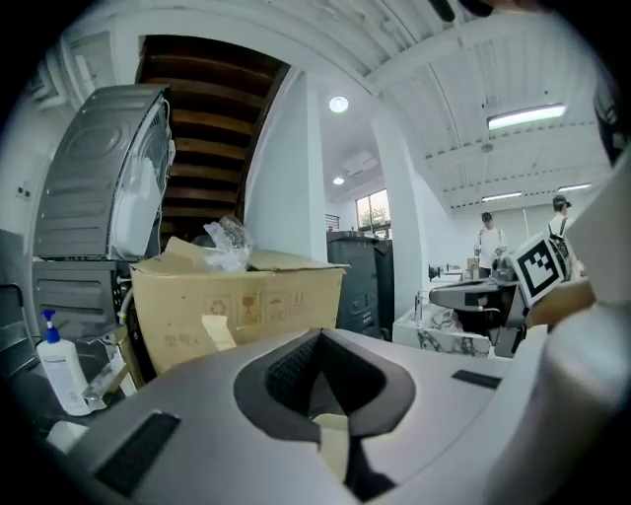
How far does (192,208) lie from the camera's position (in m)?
1.51

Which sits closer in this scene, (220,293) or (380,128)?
(220,293)

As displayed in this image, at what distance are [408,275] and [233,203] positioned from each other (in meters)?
2.07

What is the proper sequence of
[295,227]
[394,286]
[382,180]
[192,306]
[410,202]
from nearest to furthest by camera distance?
[192,306] < [295,227] < [410,202] < [394,286] < [382,180]

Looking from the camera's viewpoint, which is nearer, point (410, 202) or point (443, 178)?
point (410, 202)

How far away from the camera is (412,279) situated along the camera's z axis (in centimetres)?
105.7

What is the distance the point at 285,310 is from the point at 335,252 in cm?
66.4

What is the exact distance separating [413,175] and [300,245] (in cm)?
119.7

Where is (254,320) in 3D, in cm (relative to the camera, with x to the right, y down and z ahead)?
(-13.4, 14.2, 29.1)

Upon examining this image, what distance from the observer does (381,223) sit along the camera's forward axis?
556.4 centimetres

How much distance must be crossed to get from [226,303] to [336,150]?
5.16 m

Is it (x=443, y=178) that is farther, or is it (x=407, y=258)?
(x=443, y=178)

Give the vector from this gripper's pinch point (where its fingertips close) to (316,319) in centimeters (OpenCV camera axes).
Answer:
(-0.9, 13.2, 29.3)

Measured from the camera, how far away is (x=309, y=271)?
36.9cm

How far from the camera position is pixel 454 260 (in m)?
3.96

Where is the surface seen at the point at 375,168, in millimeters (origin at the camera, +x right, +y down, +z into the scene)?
(2148, -3190, 4888)

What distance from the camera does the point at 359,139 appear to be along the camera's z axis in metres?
3.58

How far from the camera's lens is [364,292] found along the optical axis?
1027 mm

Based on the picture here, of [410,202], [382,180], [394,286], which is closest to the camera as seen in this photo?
[410,202]

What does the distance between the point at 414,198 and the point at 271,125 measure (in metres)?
1.59

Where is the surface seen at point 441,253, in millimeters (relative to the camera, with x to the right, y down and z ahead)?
(4282, 5, 4284)

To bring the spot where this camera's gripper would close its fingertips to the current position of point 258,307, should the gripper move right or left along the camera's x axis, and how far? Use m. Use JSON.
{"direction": "left", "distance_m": 0.132}

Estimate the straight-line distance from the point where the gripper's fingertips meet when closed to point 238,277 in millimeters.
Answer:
230

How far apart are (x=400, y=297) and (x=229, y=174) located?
215.0 centimetres

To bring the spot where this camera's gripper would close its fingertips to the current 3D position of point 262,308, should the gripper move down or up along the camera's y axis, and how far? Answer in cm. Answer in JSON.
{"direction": "down", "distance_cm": 6.4}

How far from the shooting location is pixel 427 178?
7.634ft

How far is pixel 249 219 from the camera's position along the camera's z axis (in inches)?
68.50
